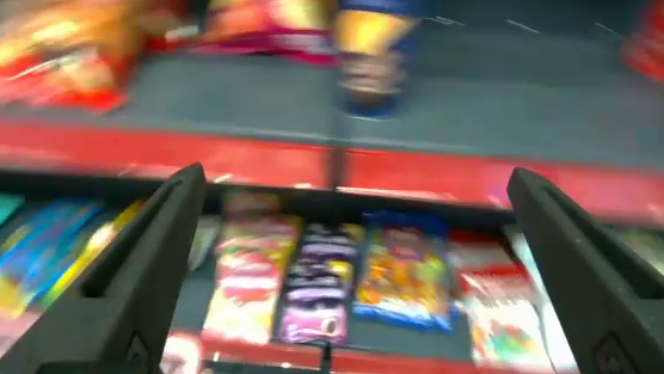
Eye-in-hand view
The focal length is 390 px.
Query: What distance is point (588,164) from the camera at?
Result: 338 millimetres
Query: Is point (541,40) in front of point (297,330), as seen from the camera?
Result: yes
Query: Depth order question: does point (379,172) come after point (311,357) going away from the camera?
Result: no
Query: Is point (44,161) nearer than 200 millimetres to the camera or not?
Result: no
